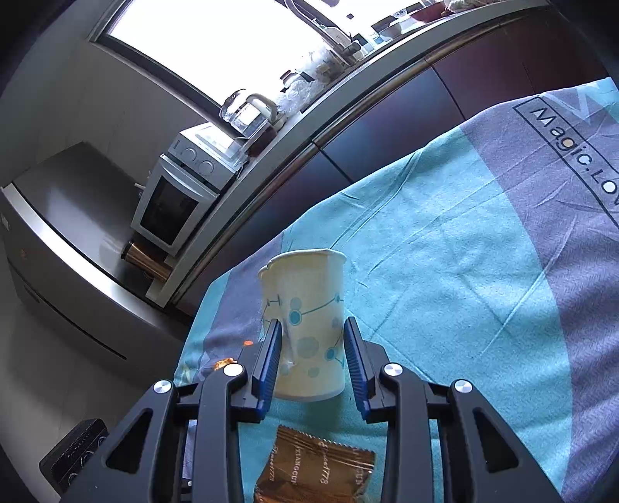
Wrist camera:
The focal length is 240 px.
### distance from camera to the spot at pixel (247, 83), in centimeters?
86.5 centimeters

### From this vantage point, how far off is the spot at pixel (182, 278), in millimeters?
680 millimeters

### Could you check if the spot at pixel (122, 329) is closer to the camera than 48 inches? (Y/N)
Y

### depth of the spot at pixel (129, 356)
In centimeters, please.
84.8 centimeters

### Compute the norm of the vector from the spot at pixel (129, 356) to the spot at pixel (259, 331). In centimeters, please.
109.0 centimeters

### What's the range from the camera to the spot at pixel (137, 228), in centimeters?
76.1 centimeters

